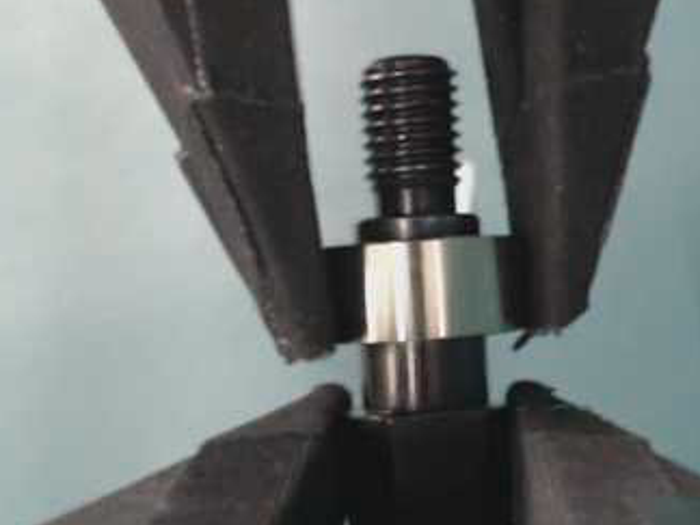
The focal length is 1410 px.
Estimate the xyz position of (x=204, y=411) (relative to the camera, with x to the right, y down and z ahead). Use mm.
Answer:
(-28, 29, 271)

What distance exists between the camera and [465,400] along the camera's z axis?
5.80 inches

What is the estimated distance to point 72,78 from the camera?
0.32m

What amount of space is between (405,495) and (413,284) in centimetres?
2.2

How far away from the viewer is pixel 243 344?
27.7cm

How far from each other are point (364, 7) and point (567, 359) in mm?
91

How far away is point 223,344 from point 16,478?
0.05m

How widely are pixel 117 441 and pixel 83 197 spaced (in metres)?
0.06

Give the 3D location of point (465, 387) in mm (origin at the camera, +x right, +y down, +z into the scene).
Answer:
(12, 13, 147)

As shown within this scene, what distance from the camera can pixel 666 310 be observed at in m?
0.26

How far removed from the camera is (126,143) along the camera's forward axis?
30.9 centimetres

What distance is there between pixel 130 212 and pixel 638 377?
11.3 centimetres

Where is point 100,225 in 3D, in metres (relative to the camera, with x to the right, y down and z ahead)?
(-0.052, -0.007, 0.301)

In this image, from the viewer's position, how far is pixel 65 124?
316 millimetres

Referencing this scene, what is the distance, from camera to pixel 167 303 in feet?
0.94

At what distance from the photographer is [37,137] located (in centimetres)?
31.6

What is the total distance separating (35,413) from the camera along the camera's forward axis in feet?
0.93

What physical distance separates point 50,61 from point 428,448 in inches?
8.06
